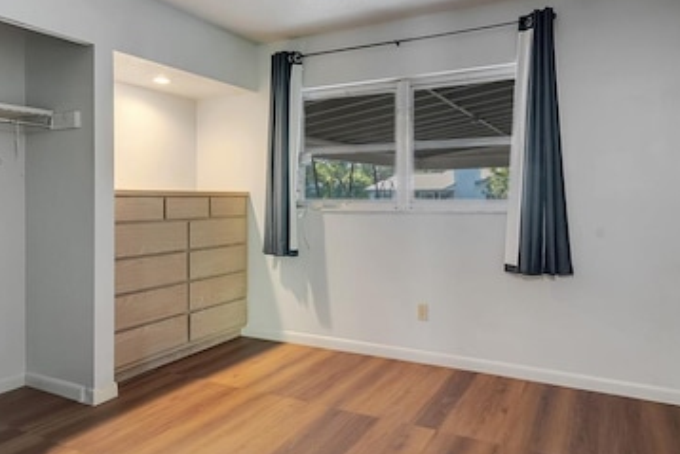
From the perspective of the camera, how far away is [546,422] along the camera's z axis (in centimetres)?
255

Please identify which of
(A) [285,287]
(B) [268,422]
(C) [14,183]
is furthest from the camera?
(A) [285,287]

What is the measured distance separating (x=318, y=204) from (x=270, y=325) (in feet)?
3.54

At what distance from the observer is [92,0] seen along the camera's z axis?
270 cm

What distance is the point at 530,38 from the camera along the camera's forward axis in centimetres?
286

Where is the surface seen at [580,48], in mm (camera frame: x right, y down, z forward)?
(1475, -1100, 2818)

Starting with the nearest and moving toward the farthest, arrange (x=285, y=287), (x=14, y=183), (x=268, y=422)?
(x=268, y=422) → (x=14, y=183) → (x=285, y=287)

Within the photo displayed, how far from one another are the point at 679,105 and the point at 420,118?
1.57 metres

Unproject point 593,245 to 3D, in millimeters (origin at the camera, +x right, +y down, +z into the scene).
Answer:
(1527, 102, 2865)

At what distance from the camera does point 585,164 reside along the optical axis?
2.86 m

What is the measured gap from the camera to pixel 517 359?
3.14m

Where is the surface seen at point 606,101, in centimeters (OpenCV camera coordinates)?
(160, -76, 277)

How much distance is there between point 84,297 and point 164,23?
5.87 feet

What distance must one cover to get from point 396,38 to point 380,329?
212cm

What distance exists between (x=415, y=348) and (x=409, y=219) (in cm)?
91

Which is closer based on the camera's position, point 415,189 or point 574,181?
point 574,181

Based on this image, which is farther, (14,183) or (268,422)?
(14,183)

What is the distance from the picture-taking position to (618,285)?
9.24 feet

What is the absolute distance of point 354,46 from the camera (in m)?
3.55

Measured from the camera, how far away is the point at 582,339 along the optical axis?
2934 mm

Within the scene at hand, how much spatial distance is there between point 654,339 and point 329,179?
7.82ft

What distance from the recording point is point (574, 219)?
2908 mm

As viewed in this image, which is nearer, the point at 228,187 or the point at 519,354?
the point at 519,354
